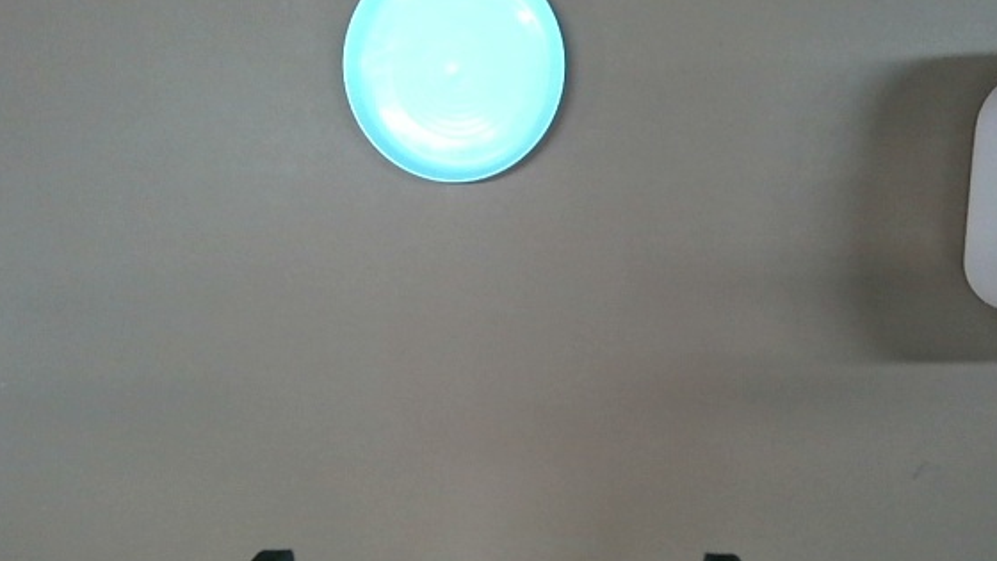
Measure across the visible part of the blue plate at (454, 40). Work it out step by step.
True size ~ 18.6 cm
Edges: (344, 64), (565, 64)
Size in the image = 565 - 344 = 221 px
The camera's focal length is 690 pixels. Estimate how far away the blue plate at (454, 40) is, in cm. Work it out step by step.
Depth = focal length * true size / size in the image = 690 * 18.6 / 221 = 58.1 cm
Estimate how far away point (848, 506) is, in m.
0.645
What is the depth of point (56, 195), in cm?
63.0
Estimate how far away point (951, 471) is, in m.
0.632
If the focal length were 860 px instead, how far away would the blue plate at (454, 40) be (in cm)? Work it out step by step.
Depth = focal length * true size / size in the image = 860 * 18.6 / 221 = 72.4 cm
